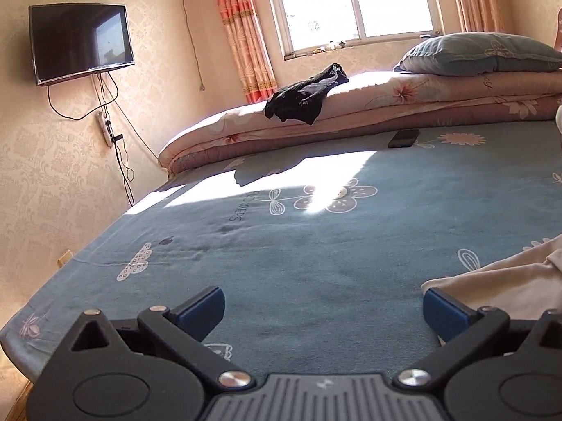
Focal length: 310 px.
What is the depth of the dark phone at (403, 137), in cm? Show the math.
Real size: about 8.4 cm
Edge pixels: (390, 139), (417, 137)
Size in the image = sqrt((417 - 390)^2 + (139 - 137)^2) = 27 px
Depth = focal length * real size / size in the image = 310 * 8.4 / 27 = 96.4 cm
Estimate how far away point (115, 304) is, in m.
0.439
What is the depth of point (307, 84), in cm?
101.9
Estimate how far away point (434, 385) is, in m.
0.058
